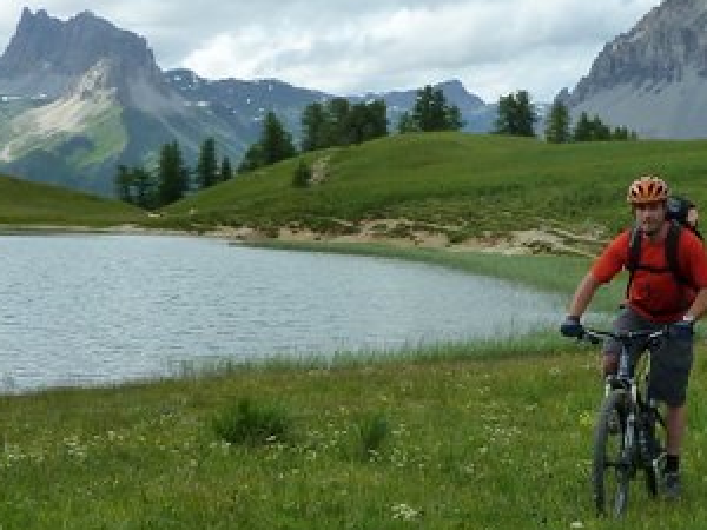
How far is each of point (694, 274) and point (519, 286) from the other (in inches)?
1956

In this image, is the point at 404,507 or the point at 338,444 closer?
the point at 404,507

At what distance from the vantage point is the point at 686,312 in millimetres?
14223

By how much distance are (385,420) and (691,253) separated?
24.2 feet

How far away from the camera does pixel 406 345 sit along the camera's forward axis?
40.3m

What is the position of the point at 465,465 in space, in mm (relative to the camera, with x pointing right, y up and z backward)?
(1570, -2734, -16916)

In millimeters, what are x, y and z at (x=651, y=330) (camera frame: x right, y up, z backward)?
(3563, -808, -14326)

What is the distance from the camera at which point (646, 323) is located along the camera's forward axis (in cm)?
1451

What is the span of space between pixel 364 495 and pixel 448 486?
1.10 m

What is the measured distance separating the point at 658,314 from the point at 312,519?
15.3ft

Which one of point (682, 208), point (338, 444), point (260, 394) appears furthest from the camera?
point (260, 394)

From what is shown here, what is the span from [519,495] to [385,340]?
2810 cm

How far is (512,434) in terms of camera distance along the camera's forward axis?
19.3m

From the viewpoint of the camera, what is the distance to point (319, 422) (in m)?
21.8

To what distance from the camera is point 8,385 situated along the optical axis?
3389 cm

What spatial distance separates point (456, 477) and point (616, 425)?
2.71m

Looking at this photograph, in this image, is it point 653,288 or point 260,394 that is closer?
point 653,288

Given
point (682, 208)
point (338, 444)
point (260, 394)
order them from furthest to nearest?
point (260, 394) → point (338, 444) → point (682, 208)

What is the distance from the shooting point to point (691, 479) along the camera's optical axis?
15347mm

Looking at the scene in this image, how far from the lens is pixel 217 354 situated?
39.5m

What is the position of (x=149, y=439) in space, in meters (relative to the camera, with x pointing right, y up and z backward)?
(-3.11, -2.74, -20.60)

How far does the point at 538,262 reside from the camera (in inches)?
3028
